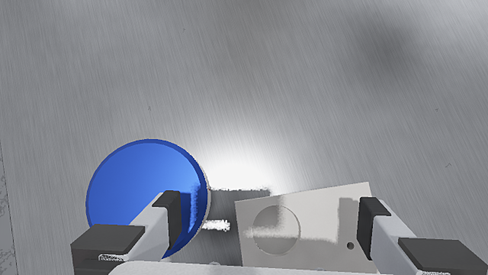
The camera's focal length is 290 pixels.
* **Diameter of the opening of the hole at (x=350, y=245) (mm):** 5
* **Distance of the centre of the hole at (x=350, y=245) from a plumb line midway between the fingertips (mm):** 57
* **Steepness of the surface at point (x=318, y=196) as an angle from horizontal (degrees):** 0
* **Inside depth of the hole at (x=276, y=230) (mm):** 7
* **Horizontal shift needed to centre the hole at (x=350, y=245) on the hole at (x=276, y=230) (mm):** 46
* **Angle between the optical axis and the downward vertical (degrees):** 13
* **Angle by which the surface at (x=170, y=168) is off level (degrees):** 0
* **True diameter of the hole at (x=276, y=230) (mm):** 30
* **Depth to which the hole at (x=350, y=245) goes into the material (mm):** 7
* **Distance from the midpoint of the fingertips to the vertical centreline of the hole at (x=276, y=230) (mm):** 13
